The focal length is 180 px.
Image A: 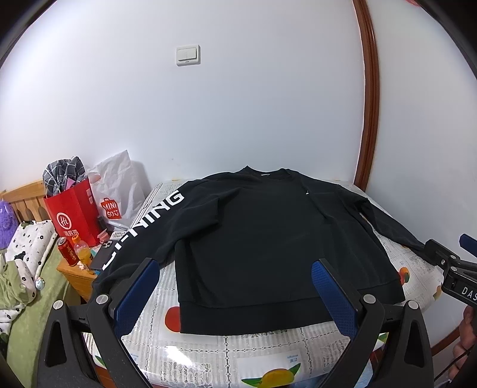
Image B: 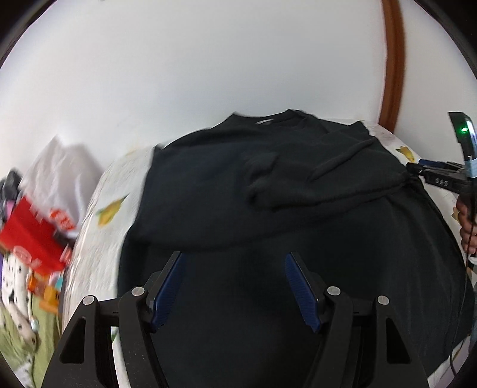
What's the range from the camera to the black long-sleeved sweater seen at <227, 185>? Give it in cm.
28.2 cm

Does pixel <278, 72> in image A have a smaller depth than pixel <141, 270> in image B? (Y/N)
N

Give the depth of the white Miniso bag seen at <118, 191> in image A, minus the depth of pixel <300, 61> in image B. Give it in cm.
30.4 cm

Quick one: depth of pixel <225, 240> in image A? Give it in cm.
42.2 cm

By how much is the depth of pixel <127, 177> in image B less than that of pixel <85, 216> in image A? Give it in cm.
21.9 cm

